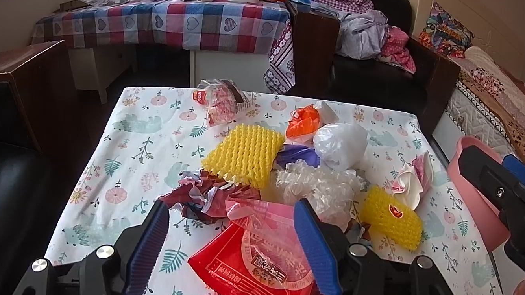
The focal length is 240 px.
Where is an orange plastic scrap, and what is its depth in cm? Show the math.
Location: (305, 119)
Edge pixels: (298, 108), (304, 134)
Size in pixels = √((304 − 298)² + (134 − 108)²) = 27 px
True size ≈ 3.2 cm
Distance from the camera = focal length × true size ÷ size in pixels = 240 × 3.2 ÷ 27 = 28.4 cm
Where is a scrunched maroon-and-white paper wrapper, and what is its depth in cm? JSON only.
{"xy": [412, 181], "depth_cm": 21.5}
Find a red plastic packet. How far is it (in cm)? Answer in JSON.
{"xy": [239, 265], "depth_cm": 16.3}
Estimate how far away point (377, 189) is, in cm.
22.9
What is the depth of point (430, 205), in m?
0.232
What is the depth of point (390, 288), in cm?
5.9
